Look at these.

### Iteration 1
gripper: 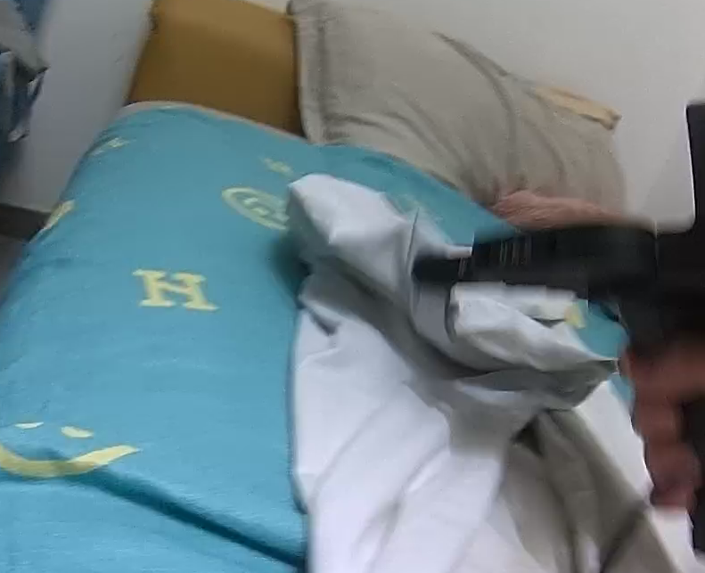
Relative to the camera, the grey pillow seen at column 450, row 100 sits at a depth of 41.0 inches.
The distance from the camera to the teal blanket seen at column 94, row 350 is 11.8 inches.

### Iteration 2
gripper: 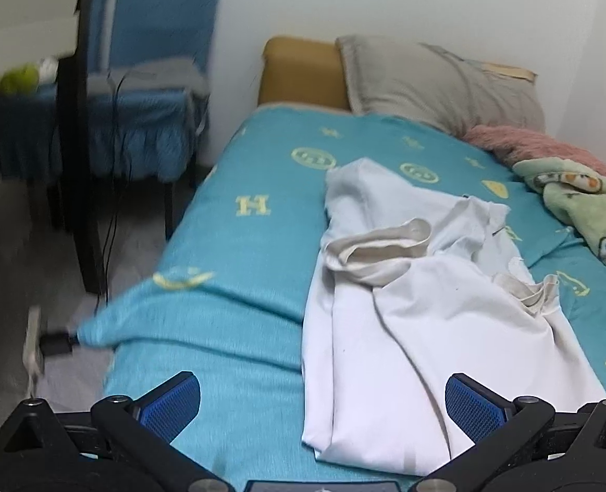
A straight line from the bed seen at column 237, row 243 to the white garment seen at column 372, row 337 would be 7.2 inches long.
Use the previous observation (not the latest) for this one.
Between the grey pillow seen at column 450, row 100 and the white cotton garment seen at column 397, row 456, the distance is 33.9 inches.
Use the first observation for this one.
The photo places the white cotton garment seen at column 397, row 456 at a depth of 11.0 inches.
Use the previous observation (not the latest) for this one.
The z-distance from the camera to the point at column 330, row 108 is 38.9 inches.
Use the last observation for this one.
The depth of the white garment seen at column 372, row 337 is 11.8 inches.
